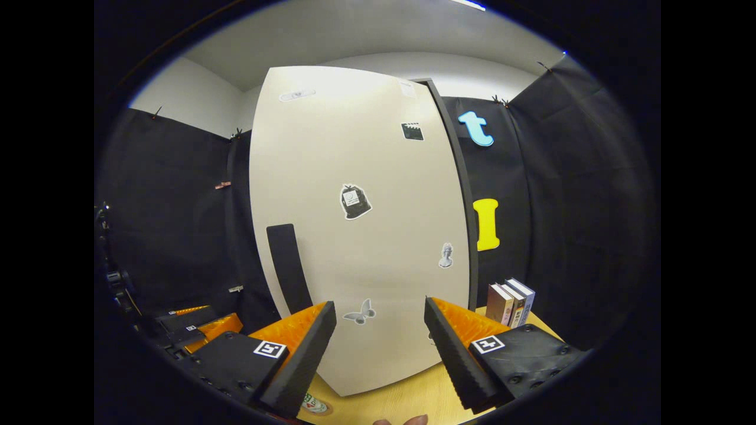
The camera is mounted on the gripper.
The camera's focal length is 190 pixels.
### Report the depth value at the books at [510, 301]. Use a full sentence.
The distance between the lens and the books at [510, 301] is 0.398 m.

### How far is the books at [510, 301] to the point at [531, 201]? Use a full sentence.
The real-world distance between the books at [510, 301] and the point at [531, 201] is approximately 0.709 m.

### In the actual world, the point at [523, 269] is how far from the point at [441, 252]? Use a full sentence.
From the point at [523, 269] to the point at [441, 252] it is 0.932 m.

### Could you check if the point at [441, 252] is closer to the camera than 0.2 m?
Nope

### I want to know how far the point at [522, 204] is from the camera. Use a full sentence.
In this image, the depth of the point at [522, 204] is roughly 0.816 m.

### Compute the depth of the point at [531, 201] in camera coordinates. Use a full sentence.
As far as I can tell, the point at [531, 201] is 0.791 m from the camera.

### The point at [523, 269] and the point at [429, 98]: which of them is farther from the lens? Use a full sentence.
From the camera's viewpoint, the farther of the point at [523, 269] and the point at [429, 98] is the point at [523, 269].

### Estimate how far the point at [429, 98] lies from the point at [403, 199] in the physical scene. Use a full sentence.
From the point at [403, 199] to the point at [429, 98] it is 0.273 m.

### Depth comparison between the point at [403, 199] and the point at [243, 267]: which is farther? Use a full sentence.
Between the point at [403, 199] and the point at [243, 267], the one lying at greater depth is the point at [243, 267].

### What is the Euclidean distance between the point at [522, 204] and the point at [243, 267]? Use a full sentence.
The straight-line distance between the point at [522, 204] and the point at [243, 267] is 1.530 m.

